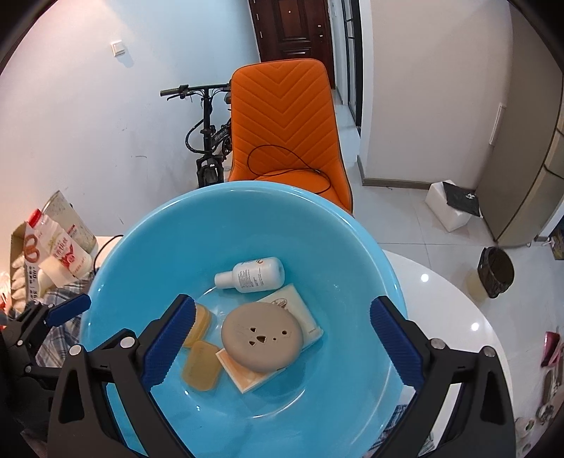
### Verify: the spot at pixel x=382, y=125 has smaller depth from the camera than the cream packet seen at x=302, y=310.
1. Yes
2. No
2.

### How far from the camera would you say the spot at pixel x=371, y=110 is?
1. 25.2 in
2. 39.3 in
2.

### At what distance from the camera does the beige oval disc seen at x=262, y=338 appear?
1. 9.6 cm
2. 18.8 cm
2.

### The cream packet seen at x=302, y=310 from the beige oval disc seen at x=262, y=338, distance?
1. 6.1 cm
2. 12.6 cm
1.

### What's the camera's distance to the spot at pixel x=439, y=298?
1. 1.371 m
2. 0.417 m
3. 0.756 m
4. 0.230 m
4.

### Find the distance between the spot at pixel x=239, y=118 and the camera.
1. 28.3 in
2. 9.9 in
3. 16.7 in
1.

